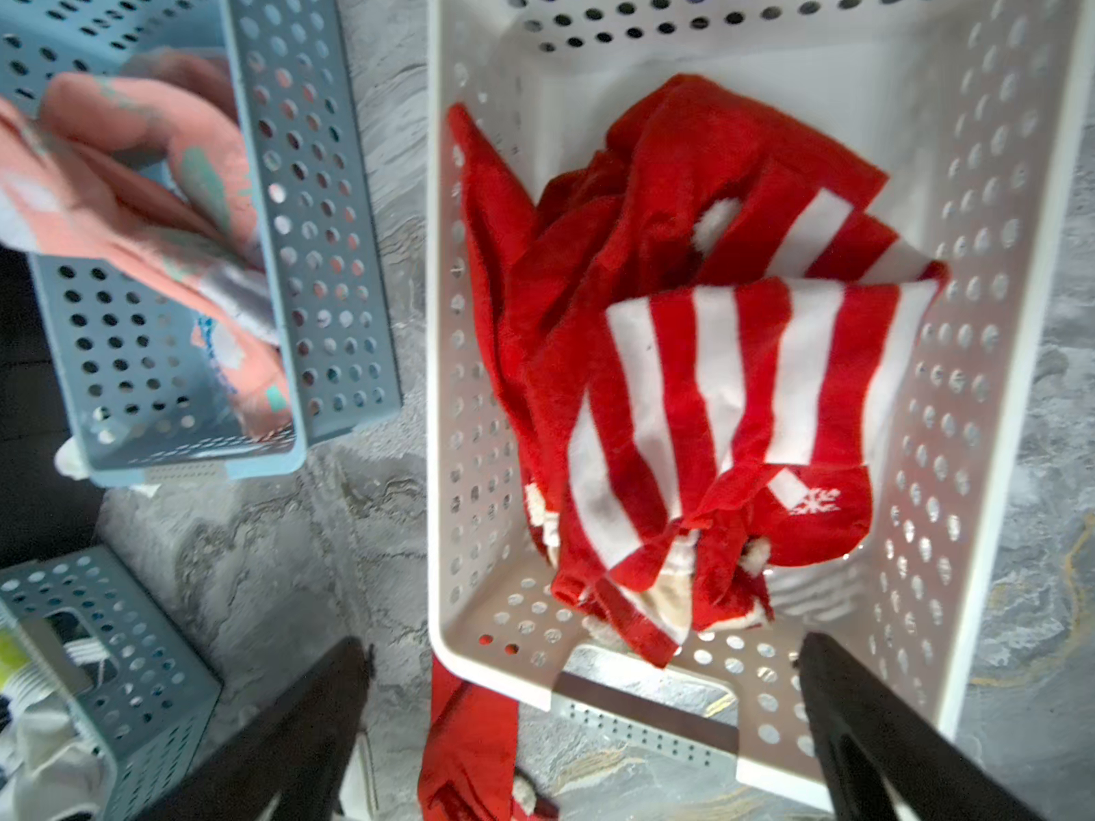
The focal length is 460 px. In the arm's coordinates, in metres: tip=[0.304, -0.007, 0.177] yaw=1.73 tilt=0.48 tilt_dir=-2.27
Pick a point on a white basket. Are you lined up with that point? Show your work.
White basket: pixel (948, 87)
Spot straight below the gripper: (650, 547)
Gap right in the picture ≈ 0.103 m
Gap up in the picture ≈ 0.162 m
Picture right, in the arm's axes = (cos(yaw), sin(yaw)) = (cos(1.73), sin(1.73)) = (-0.159, 0.987)
Picture up, in the arm's axes = (-sin(yaw), cos(yaw)) = (-0.987, -0.159)
Move = gap right × picture right + gap up × picture up = 0.103 × (-0.159, 0.987) + 0.162 × (-0.987, -0.159) = (-0.176, 0.076) m
New position = tip + move = (0.304, -0.007) + (-0.176, 0.076) = (0.128, 0.069) m
Length of the move = √((-0.176)² + 0.076²) = 0.192 m
Lined up (within 0.02 m)? 0.192 ≥ 0.02, so no
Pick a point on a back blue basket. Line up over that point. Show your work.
Back blue basket: pixel (155, 429)
Spot straight below the gripper: (650, 547)
Gap right in the picture ≈ -0.383 m
Gap up in the picture ≈ 0.003 m
Picture right, in the arm's axes = (cos(yaw), sin(yaw)) = (cos(1.73), sin(1.73)) = (-0.159, 0.987)
Picture up, in the arm's axes = (-sin(yaw), cos(yaw)) = (-0.987, -0.159)
Move = gap right × picture right + gap up × picture up = -0.383 × (-0.159, 0.987) + 0.003 × (-0.987, -0.159) = (0.058, -0.378) m
New position = tip + move = (0.304, -0.007) + (0.058, -0.378) = (0.362, -0.385) m
Length of the move = √(0.058² + (-0.378)²) = 0.382 m
Lined up to begin with (within 0.02 m)? 0.382 ≥ 0.02, so no
